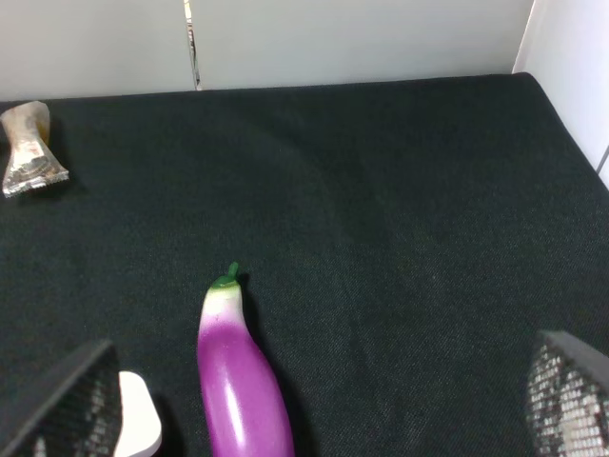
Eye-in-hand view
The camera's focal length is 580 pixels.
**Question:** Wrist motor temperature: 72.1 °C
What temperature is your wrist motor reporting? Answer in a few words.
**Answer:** 72.1 °C

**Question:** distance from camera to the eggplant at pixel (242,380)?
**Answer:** Around 38cm

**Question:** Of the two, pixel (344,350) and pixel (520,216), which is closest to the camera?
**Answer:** Pixel (344,350)

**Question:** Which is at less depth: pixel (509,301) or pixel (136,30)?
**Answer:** Pixel (509,301)

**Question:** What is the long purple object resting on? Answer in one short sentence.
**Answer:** It is resting on a flat black surface.

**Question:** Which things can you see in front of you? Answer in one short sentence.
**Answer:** I can see a purple eggplant, a small wrapped item, part of a rounded white object, and my blurry gripper fingers on a black surface with pale walls.

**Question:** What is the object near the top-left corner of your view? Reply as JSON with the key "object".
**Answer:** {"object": "small wrapped item in a clear wrapper"}

